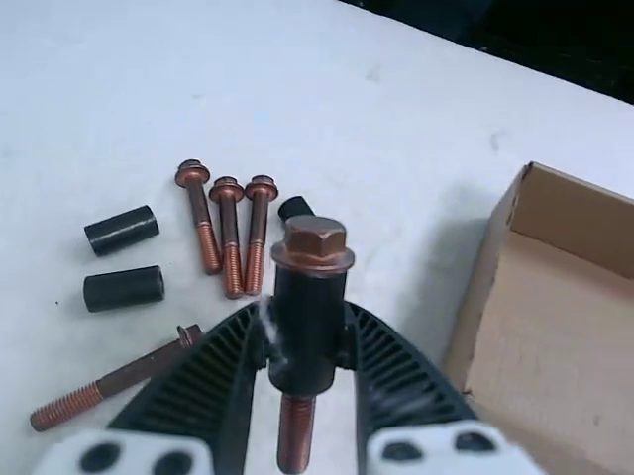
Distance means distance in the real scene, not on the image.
A straight line from the spot at pixel column 57, row 120 to the spot at pixel column 397, row 324 would be 0.26m long.
The direct distance between the spot at pixel column 152, row 42 and the spot at pixel column 546, row 370 works out to 0.37m.
The picture puts the spot at pixel column 158, row 362 at a depth of 0.21m.
Of the spot at pixel column 546, row 370 and the spot at pixel column 152, row 42, the more distant from the viewpoint is the spot at pixel column 152, row 42.
The distance from the camera to the spot at pixel column 57, row 120 is 0.30m.
The spot at pixel column 397, row 324 is at a depth of 0.25m.
The distance from the spot at pixel column 568, row 284 to the spot at pixel column 158, row 362 is 0.24m.
